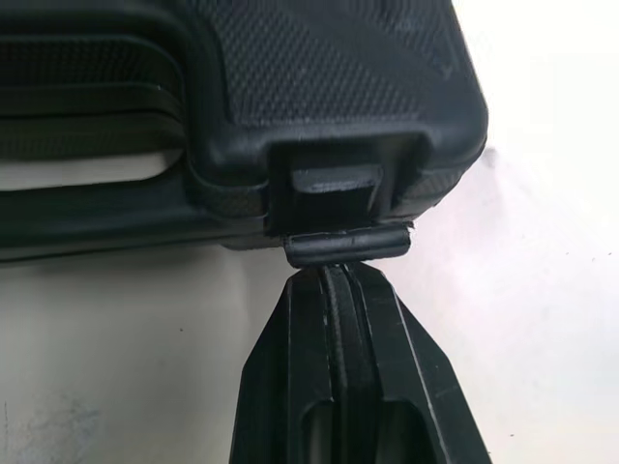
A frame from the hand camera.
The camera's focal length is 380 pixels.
Q1. Find the distance between the spot at pixel (515, 205) and the camera. In centimetres, please.
A1. It's 13.3 centimetres away.

Q2. Need depth of the spot at pixel (107, 416) from the camera. In centimetres, please.
A2. The depth is 10.2 centimetres.

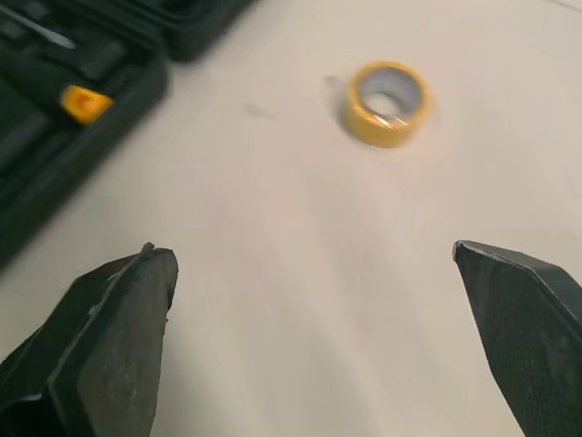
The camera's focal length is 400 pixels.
Q3. Find the distance between the spot at pixel (111, 324) and the camera. In centimetres, please.
A3. It's 6.2 centimetres away.

Q4. Need depth of the spot at pixel (254, 298) from the camera. In centimetres, please.
A4. The depth is 18.0 centimetres.

